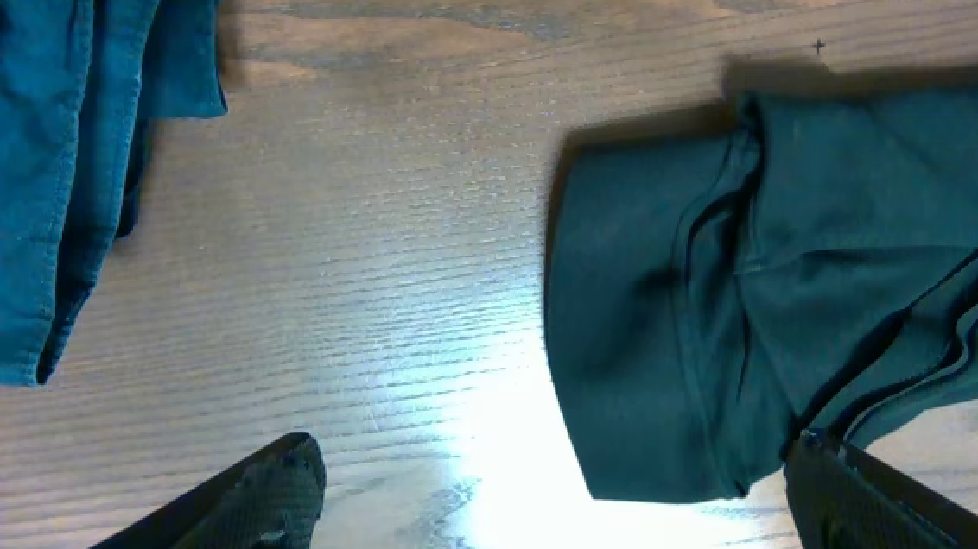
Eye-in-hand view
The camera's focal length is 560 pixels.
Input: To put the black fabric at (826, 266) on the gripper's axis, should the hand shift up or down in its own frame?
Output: down
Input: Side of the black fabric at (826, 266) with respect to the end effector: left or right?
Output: right
